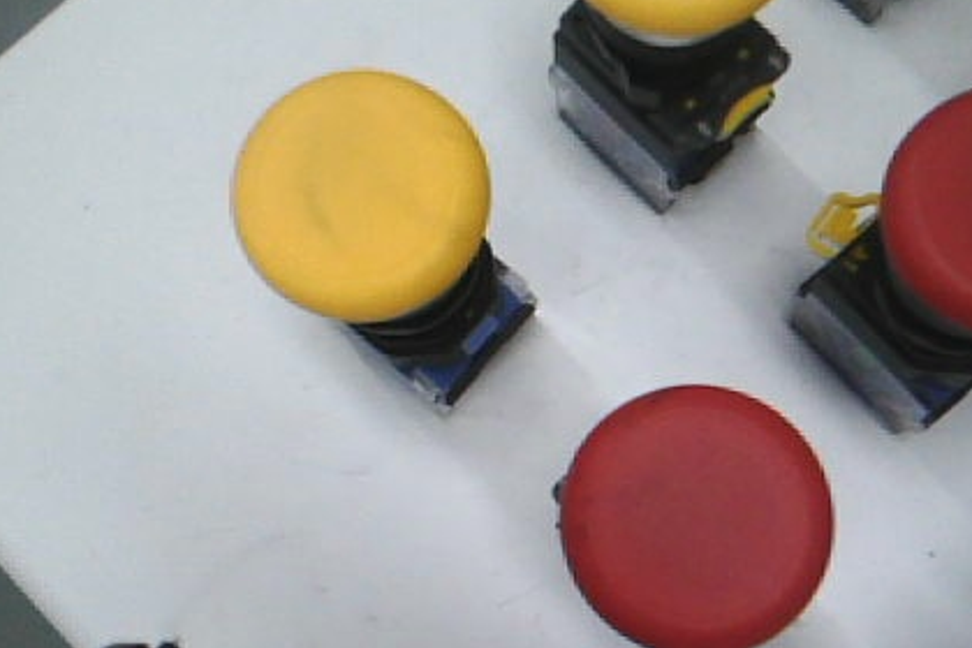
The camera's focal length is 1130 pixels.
- If this image were mirrored left-to-right, would the red button @ (697, 503) then be to the left or right of the yellow button @ (362, 172)? Return JSON.
- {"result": "left"}
- Suppose I mirror this picture across its horizontal axis. Would the red button @ (697, 503) then appear on the right or left? Return JSON.
- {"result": "right"}
- Compared with the red button @ (697, 503), does the yellow button @ (362, 172) have more room between it and the photo's bottom edge? Return JSON.
- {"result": "yes"}
